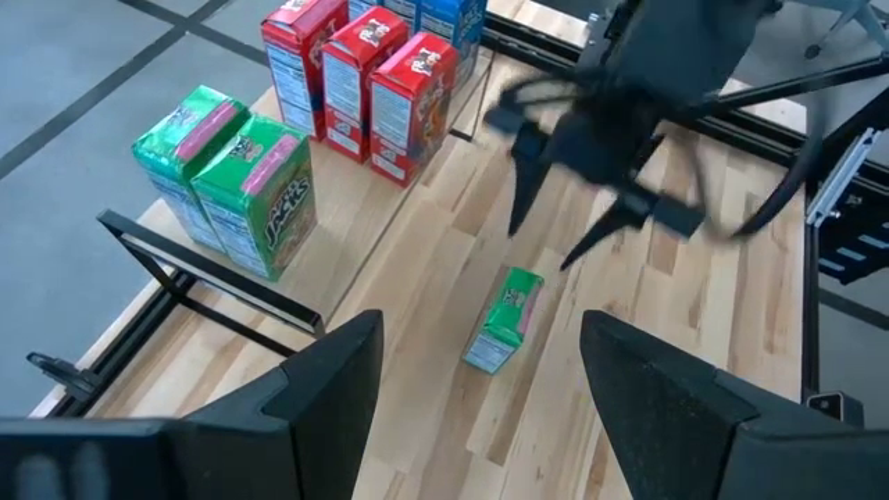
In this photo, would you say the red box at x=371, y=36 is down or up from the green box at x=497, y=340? up
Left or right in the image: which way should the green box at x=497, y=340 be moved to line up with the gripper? left
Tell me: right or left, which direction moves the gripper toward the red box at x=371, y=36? left
